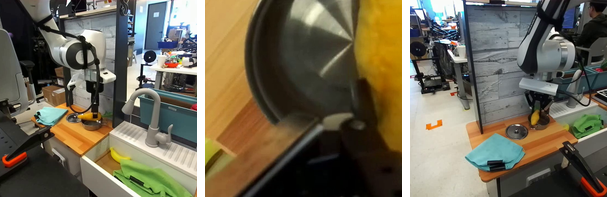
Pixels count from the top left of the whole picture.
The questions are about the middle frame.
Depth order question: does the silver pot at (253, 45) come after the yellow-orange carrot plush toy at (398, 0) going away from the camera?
Yes
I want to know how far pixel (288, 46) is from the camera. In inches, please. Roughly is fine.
Roughly 8in from the viewpoint.
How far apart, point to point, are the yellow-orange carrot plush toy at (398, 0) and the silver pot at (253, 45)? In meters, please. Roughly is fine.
About 0.07m apart.
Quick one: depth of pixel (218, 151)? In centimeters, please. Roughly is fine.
32cm from the camera.
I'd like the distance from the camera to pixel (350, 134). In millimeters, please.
I'd say 122mm.
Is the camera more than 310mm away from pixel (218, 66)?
No
